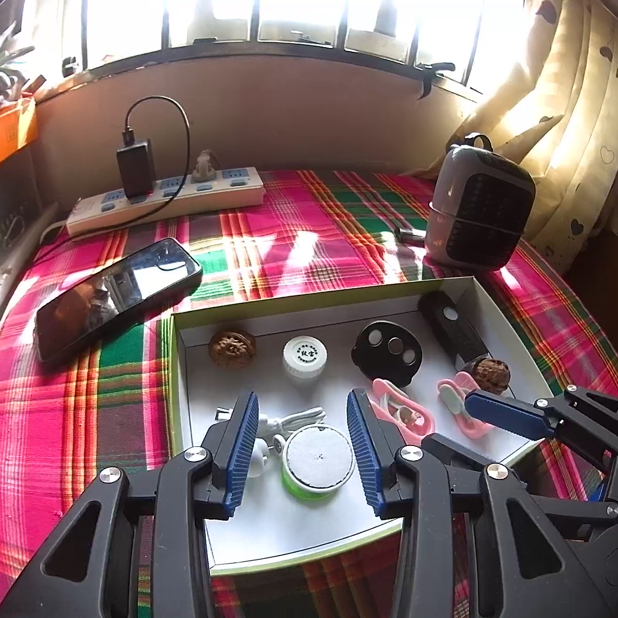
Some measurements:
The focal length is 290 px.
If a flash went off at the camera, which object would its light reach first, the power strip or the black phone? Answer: the black phone
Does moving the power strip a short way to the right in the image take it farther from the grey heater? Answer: no
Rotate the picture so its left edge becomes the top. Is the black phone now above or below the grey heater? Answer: above
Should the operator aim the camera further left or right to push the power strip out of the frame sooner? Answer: right
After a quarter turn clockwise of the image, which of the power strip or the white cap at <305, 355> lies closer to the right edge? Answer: the power strip
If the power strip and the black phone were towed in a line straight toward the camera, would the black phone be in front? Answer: yes
